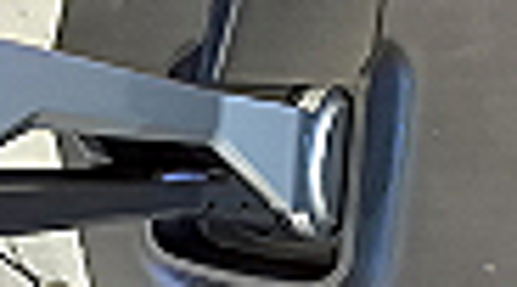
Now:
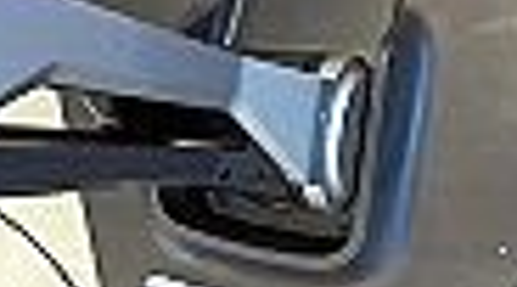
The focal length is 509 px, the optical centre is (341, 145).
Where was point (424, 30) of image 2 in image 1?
[402, 58]
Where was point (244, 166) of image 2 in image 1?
[228, 198]
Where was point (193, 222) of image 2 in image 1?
[187, 254]
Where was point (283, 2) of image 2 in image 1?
[268, 36]
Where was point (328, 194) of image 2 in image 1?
[316, 221]
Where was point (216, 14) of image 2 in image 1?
[205, 47]
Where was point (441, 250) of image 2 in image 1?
[428, 271]
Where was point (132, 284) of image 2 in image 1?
out of view
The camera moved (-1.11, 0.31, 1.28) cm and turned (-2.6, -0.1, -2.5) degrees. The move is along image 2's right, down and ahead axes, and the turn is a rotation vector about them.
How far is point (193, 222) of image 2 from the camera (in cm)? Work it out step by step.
Same point in image 1: (187, 254)
Lens distortion: small
Without the rotation = (187, 254) rotated by (2.6, 0.1, 2.5) degrees = (185, 223)
Disparity in x = 185 - 193 = -8 px, too small to triangulate
Estimated depth ≈ 47.5 cm
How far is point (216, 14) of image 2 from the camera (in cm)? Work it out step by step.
Same point in image 1: (205, 47)
Lens distortion: small
Without the rotation = (205, 47) rotated by (2.6, 0.1, 2.5) degrees = (210, 17)
Disparity in x = 210 - 216 = -6 px, too small to triangulate
Estimated depth ≈ 51.2 cm
